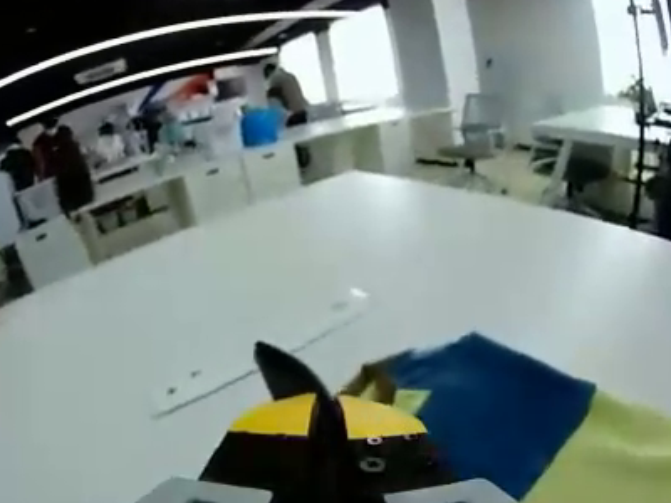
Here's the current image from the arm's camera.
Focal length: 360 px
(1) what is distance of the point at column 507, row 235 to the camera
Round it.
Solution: ~22 inches
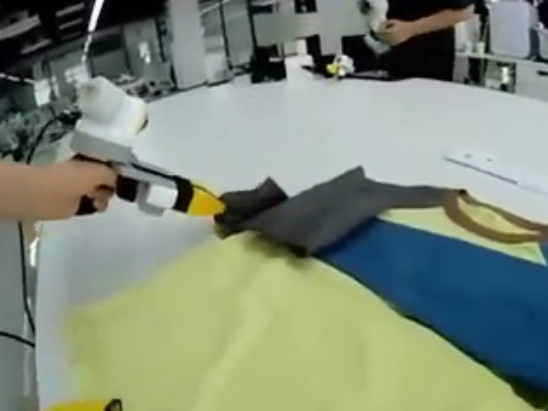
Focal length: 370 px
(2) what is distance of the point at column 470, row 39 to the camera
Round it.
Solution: ~86 inches
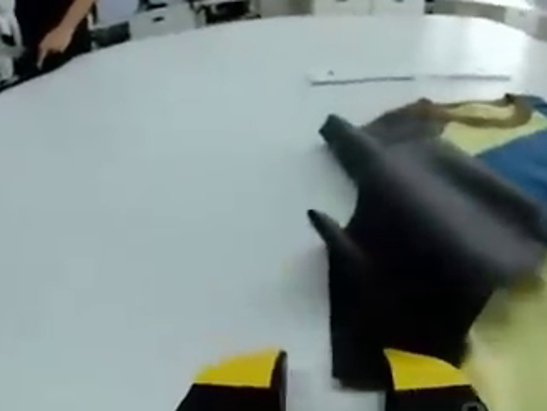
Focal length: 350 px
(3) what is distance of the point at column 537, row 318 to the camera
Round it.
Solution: ~5 inches
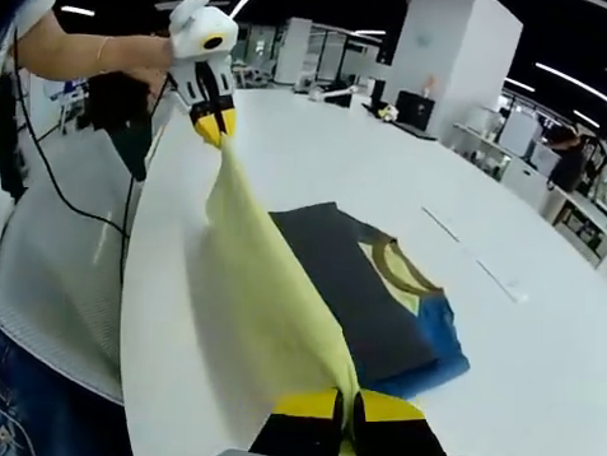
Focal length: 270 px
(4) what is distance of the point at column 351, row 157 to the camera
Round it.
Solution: ~29 inches
